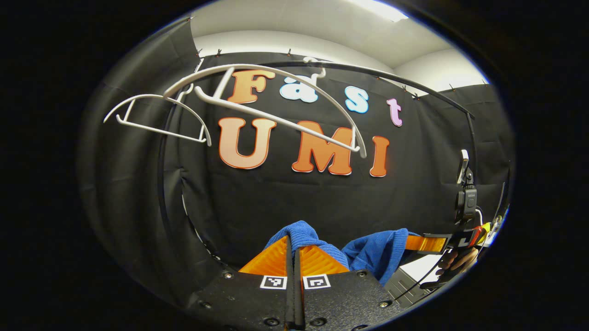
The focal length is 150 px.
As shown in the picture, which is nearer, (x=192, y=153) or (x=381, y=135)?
(x=192, y=153)

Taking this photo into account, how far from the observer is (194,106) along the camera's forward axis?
0.694 metres

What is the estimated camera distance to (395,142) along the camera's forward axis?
87.5cm

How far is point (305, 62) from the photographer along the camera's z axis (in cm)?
21.7

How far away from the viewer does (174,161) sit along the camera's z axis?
0.636 metres

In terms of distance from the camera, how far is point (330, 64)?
0.220 m

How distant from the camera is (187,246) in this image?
0.604 metres

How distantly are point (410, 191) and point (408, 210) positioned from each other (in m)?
0.197

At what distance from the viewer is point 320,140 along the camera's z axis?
798 millimetres

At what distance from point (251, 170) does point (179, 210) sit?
53.4 centimetres

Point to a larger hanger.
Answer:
(276, 108)

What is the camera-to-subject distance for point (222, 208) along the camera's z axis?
0.782 metres

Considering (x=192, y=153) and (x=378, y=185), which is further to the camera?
(x=378, y=185)

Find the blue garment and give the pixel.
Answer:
[375,252]

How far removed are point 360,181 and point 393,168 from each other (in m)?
0.313

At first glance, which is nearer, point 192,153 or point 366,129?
point 192,153

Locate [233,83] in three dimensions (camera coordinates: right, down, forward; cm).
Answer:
(-37.4, -59.7, 72.8)

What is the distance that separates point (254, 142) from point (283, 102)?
0.311 metres

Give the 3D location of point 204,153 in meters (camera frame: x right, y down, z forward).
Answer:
(-0.519, -0.094, 0.748)

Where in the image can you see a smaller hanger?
(156, 122)

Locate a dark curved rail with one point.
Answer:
(413, 83)
